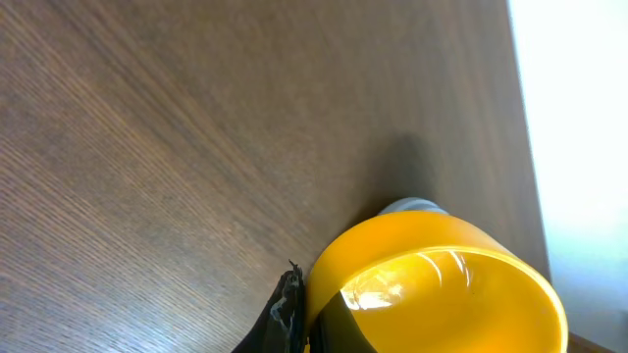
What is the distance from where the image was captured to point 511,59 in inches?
16.94

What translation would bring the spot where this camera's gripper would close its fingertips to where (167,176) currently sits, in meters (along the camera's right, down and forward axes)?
(-0.091, -0.034, 0.102)

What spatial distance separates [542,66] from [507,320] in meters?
0.450

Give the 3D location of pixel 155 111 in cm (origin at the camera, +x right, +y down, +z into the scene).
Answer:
(-9.4, -3.9, 18.7)

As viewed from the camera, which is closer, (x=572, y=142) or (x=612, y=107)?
(x=612, y=107)

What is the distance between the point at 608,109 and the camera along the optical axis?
1.337ft

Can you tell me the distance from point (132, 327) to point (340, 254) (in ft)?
0.612

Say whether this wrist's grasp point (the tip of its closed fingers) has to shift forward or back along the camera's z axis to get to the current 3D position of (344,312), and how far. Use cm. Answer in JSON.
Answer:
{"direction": "back", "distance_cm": 2.6}

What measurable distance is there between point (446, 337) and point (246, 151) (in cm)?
16.9

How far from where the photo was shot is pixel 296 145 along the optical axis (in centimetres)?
25.1

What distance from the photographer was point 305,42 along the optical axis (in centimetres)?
23.9

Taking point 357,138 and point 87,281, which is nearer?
point 87,281

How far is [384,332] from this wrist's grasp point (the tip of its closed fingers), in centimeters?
3.1

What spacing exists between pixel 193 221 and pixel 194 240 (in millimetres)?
14

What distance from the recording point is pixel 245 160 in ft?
0.745

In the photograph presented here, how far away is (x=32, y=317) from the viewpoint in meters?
0.170

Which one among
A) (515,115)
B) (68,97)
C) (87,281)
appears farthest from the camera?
(515,115)

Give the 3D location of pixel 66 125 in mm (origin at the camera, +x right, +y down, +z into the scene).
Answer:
(-129, -27, 164)

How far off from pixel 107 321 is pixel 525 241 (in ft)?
2.182

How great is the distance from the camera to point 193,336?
0.228 meters

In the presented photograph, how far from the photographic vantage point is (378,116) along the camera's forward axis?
0.980ft

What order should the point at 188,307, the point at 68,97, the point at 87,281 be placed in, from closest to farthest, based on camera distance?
1. the point at 68,97
2. the point at 87,281
3. the point at 188,307

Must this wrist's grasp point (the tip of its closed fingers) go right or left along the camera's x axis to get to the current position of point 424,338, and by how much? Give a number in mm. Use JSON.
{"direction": "right", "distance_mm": 37}

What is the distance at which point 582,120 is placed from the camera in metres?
0.439

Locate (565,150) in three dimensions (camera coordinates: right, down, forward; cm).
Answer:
(38.9, -4.1, 48.9)

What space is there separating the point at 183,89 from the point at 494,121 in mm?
405

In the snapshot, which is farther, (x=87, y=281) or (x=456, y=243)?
(x=87, y=281)
